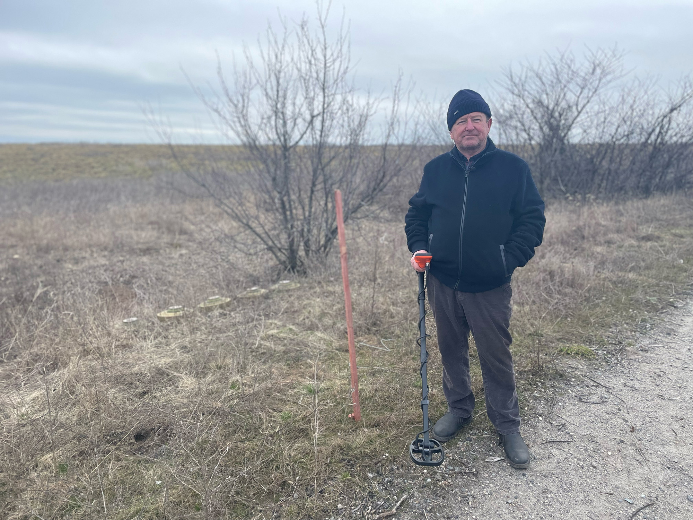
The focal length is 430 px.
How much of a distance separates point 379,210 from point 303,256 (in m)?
1.83

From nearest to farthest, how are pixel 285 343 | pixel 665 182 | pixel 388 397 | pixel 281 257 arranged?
pixel 388 397 < pixel 285 343 < pixel 281 257 < pixel 665 182

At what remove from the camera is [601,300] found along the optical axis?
497 centimetres

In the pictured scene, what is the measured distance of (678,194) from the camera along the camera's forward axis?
39.1 feet

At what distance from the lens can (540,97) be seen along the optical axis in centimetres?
1193

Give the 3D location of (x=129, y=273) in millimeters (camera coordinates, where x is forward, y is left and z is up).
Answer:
(7266, 3705, -234)

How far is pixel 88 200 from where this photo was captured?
52.6 ft

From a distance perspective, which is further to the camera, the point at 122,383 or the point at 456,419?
the point at 122,383

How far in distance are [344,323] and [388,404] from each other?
153 cm

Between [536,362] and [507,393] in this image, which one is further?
[536,362]

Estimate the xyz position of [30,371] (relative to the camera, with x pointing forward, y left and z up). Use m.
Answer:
(3.87, 2.88, -1.01)

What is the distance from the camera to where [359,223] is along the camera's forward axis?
7.77 metres

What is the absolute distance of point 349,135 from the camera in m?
6.59

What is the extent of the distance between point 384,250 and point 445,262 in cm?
474

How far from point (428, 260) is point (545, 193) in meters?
11.6

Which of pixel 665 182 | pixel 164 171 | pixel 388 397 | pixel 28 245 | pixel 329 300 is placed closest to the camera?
pixel 388 397

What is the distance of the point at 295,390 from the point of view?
341cm

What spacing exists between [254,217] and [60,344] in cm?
322

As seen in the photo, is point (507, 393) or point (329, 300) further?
point (329, 300)

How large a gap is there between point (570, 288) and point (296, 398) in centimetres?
362

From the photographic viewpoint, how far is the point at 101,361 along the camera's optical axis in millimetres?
3752

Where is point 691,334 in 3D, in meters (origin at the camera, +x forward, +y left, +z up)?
(4.22, -3.42, -0.74)

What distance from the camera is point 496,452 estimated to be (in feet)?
8.78
